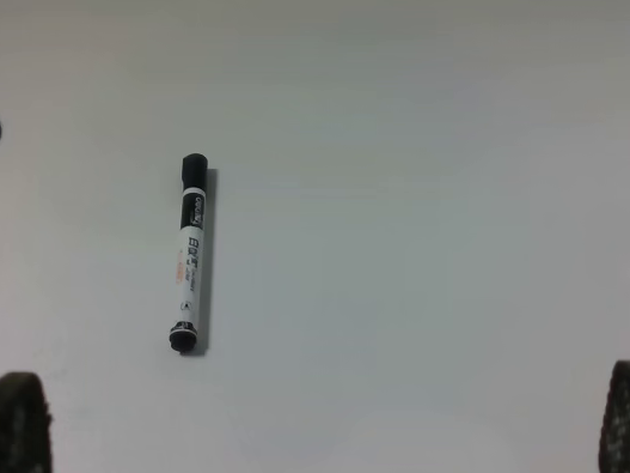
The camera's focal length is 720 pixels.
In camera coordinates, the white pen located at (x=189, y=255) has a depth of 42.8 cm.
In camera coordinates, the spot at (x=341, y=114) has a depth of 53.1 cm.
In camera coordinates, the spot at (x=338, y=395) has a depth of 38.8 cm.
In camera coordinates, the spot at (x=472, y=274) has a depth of 44.0 cm.
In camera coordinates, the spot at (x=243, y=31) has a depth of 59.6 cm.
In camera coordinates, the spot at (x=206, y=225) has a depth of 46.3 cm.
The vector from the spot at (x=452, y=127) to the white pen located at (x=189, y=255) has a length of 21.7 cm.
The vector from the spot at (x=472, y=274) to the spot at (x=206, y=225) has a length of 17.0 cm.
